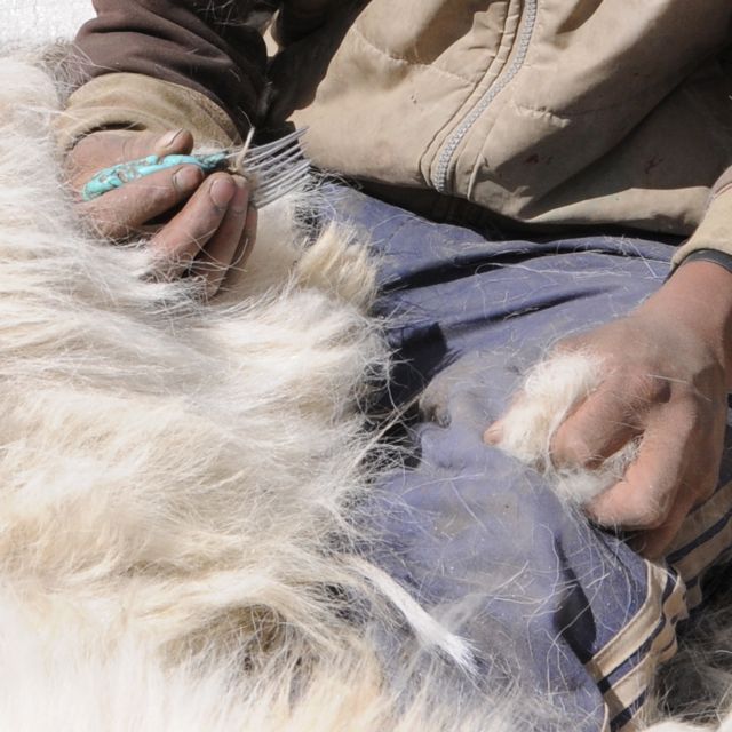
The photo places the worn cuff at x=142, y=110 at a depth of 0.83 m.
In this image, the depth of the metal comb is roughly 0.78 m.
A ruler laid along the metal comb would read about 0.12 m.
